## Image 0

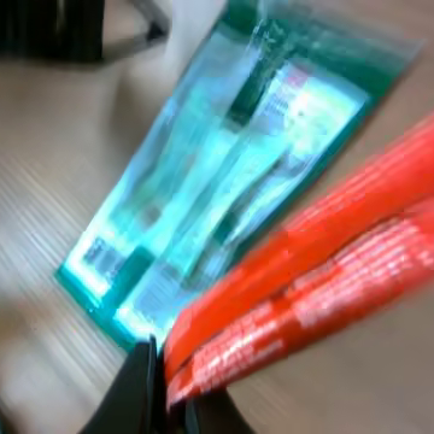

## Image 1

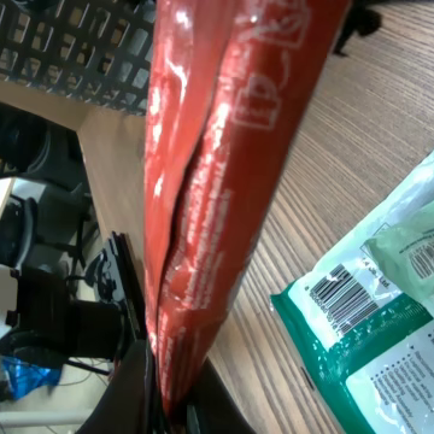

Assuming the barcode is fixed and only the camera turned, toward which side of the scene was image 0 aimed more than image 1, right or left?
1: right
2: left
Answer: 1: right
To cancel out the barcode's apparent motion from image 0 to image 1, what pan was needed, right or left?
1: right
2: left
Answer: 1: right
